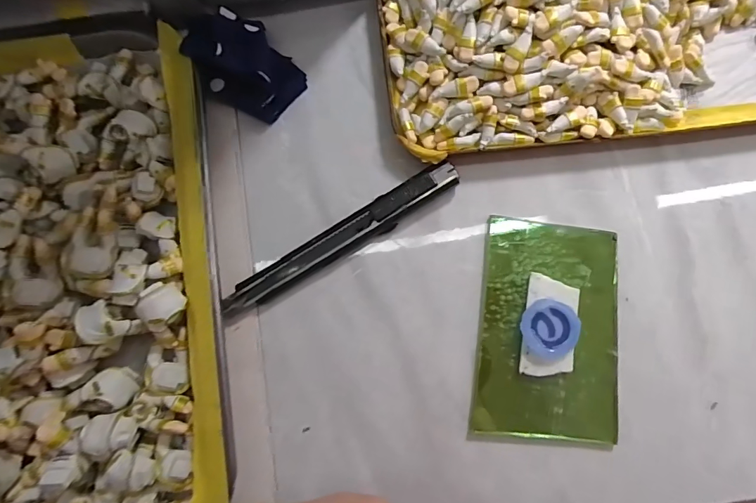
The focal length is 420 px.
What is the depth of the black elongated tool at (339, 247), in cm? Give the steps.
Opposite edges: (222, 314), (456, 169)
True span across the line of sight ≈ 14.0 cm
Apparent span = √((456 − 222)² + (314 − 169)²) = 275 px
Distance = focal length × true span / apparent span = 420 × 14.0 / 275 = 21.4 cm
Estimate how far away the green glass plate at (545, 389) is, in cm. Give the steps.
Opposite edges: (542, 222), (542, 440)
True span across the line of sight ≈ 10.7 cm
Apparent span = 440 − 222 = 218 px
Distance = focal length × true span / apparent span = 420 × 10.7 / 218 = 20.6 cm
